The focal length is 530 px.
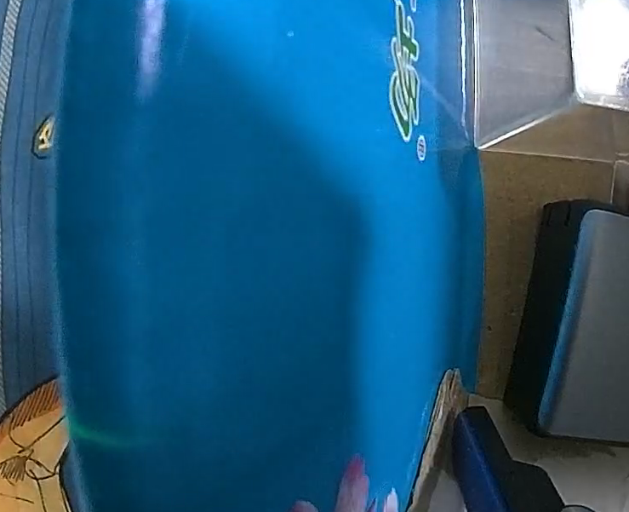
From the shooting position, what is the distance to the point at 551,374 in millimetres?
287

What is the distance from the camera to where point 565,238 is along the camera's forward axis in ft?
0.98

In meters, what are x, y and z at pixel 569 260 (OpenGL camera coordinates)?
(0.152, -0.002, -0.288)

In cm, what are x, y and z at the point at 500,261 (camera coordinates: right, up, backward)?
(13.5, -0.3, -36.4)

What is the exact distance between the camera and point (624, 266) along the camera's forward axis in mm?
272

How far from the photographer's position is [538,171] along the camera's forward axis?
35.5 centimetres

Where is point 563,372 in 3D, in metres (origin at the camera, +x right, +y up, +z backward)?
(0.148, -0.069, -0.282)

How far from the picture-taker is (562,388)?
0.28 meters

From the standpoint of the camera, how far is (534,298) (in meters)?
0.34

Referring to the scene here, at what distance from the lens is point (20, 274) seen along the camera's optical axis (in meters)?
0.35

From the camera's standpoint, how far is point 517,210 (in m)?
0.36

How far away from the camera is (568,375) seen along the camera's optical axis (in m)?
0.28
